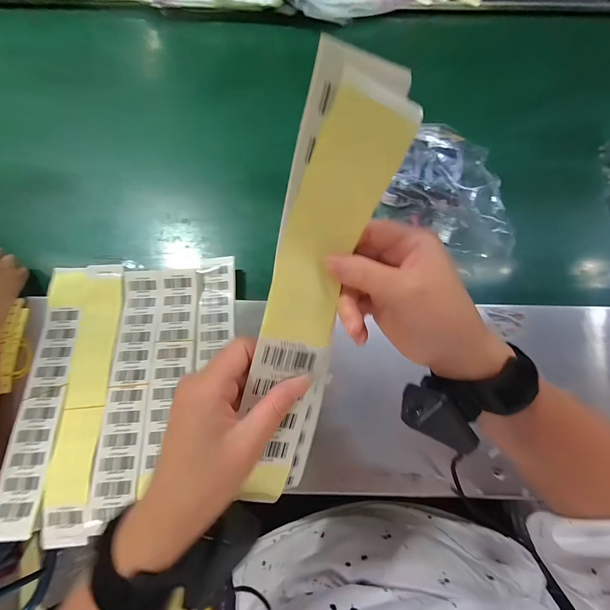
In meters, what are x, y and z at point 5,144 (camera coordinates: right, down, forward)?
(-0.799, -0.427, 0.765)

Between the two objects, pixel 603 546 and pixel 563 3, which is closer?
pixel 603 546

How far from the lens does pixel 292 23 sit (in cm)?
68.5

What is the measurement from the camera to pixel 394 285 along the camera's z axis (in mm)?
182

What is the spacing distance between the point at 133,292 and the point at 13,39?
839mm

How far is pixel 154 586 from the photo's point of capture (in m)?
0.171

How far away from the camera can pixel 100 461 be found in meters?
0.340

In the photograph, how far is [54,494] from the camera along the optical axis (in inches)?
13.03

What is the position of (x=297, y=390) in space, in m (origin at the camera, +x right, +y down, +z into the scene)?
(-0.005, 0.060, 0.201)

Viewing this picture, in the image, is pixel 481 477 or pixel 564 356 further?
pixel 564 356

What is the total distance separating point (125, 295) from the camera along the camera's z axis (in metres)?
0.408

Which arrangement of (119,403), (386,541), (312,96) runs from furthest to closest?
(119,403) → (386,541) → (312,96)

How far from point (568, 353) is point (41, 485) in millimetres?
921

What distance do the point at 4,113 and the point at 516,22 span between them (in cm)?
133.1

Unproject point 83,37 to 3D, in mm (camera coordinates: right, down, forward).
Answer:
(-595, -716, 770)

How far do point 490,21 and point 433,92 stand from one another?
18.2 centimetres

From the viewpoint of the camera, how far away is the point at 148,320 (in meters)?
0.400

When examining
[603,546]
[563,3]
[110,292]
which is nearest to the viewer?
[603,546]

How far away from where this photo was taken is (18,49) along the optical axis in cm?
71.5

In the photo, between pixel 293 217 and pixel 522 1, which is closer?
pixel 293 217

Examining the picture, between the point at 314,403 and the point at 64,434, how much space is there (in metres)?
0.337

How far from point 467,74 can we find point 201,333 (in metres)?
0.989

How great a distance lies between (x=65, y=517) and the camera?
329 mm
